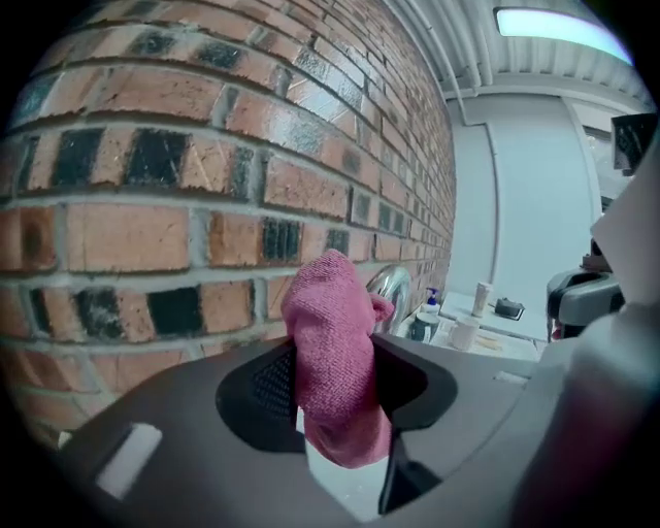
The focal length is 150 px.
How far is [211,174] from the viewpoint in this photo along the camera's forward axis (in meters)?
0.095

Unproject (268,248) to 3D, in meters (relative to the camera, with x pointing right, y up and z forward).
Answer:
(-0.060, 0.013, 0.143)

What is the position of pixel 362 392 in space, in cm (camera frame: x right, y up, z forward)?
(1.5, -6.6, 6.4)

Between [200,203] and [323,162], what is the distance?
0.135 m

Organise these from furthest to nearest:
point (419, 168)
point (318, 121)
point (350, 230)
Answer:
point (419, 168) → point (350, 230) → point (318, 121)

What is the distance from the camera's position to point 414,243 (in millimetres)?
419

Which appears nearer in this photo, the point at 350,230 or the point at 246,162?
the point at 246,162

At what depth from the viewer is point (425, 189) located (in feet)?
1.423

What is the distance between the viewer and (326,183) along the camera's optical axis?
0.173 meters

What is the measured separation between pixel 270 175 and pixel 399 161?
295 mm

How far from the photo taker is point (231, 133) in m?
0.095

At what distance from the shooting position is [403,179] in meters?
0.313

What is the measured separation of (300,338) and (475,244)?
150.3 centimetres

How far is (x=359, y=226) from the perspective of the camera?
0.230 meters

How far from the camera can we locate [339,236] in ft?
0.676

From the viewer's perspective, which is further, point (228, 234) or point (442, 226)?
point (442, 226)

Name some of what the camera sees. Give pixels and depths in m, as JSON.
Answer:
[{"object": "cloth", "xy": [330, 341], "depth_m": 0.065}, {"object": "faucet", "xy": [394, 286], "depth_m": 0.140}]

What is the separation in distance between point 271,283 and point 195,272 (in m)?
0.071
